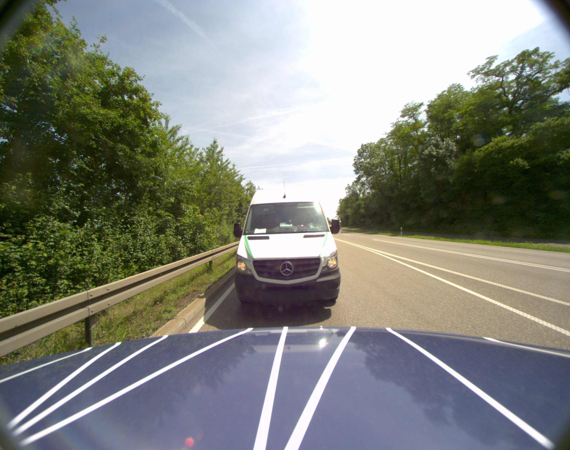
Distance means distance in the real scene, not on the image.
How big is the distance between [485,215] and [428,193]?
616 cm

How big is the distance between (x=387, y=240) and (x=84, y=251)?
19.3 m

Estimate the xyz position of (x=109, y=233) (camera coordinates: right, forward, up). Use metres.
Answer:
(-5.03, 5.71, -0.19)

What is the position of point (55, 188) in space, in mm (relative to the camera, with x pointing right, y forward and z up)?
(-5409, 4690, 913)

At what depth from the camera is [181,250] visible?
28.2 ft

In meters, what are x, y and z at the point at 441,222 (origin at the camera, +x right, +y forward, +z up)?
(21.29, 27.45, 0.61)

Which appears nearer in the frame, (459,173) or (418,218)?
(459,173)

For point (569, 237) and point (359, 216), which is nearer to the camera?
point (569, 237)

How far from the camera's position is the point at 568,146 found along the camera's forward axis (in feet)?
50.4

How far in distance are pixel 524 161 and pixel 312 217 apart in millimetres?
23191

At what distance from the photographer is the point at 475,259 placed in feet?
27.2

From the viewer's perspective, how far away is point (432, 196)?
84.7ft

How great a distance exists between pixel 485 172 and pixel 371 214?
110 ft

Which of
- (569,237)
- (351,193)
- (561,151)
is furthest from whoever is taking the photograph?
(351,193)

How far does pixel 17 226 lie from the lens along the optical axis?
3738 mm

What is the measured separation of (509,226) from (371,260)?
18821mm

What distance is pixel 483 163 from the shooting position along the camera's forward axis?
1846 centimetres

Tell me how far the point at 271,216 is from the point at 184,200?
9.06m

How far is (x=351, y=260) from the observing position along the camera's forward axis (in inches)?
349

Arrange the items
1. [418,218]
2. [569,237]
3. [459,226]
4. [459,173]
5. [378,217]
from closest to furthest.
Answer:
[569,237]
[459,173]
[459,226]
[418,218]
[378,217]

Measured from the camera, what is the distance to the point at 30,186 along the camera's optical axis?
4.06 metres

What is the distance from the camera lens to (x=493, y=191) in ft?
63.3
